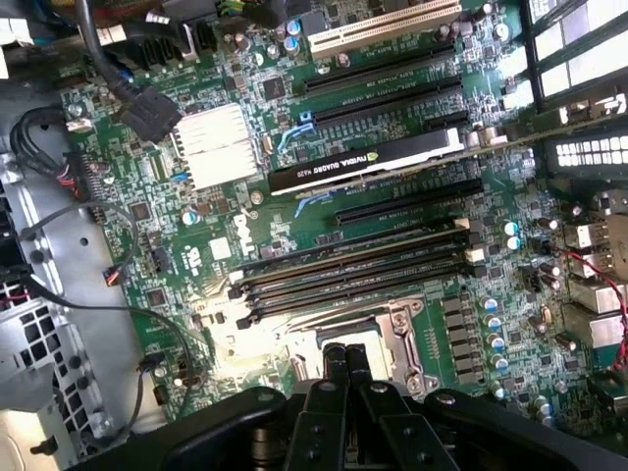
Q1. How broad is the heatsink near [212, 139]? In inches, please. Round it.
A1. 2 in

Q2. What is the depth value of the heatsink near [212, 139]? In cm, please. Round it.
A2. 24 cm

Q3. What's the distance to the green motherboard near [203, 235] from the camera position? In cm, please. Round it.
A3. 26 cm

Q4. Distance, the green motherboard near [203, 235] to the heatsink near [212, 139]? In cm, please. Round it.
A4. 6 cm

